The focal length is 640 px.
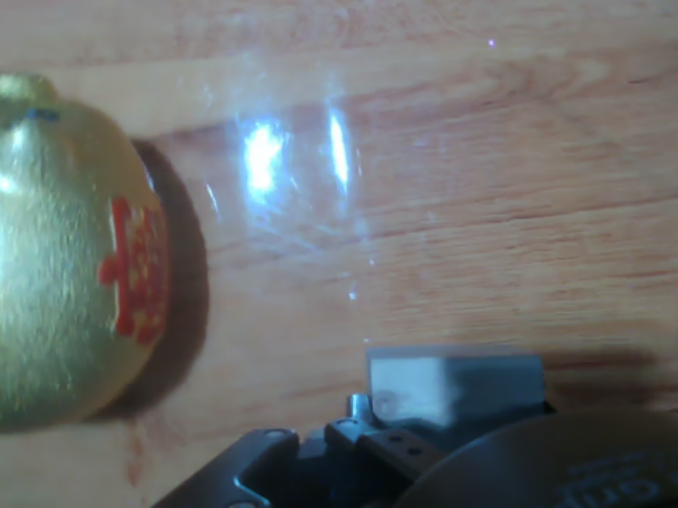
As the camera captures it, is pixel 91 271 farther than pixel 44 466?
No

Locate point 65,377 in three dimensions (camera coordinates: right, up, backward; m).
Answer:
(-0.106, -0.048, -0.249)

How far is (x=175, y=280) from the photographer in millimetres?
346

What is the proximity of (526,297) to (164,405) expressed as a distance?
0.202m

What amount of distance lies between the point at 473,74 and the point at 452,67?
0.038ft

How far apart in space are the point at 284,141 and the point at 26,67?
0.485 ft

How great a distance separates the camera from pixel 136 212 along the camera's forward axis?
272 millimetres

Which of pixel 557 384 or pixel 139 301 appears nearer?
pixel 139 301

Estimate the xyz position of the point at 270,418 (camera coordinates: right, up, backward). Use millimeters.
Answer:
(-37, -89, -344)

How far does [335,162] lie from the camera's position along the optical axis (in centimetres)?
33.8

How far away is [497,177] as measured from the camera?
1.092ft

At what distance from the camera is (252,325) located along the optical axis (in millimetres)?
344

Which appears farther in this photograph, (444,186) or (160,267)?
(444,186)

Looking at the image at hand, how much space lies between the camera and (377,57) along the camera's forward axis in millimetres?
336

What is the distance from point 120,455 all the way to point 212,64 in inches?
8.57

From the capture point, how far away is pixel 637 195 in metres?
0.328

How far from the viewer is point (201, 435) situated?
34.7 cm
